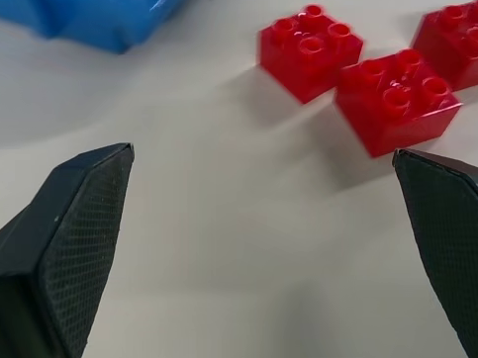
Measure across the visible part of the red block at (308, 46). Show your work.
Physical size ≈ 3.4 cm
Edges: (278, 80), (332, 20)
Size in pixels = √((332 − 278)² + (80 − 20)²) = 81 px
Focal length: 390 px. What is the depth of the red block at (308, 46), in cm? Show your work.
Distance = focal length × physical size ÷ size in pixels = 390 × 3.4 ÷ 81 = 16.4 cm
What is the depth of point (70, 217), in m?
0.065
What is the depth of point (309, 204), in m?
0.142
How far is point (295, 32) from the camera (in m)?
0.163
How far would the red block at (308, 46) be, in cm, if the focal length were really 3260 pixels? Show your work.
Distance = focal length × physical size ÷ size in pixels = 3260 × 3.4 ÷ 81 = 136.8 cm
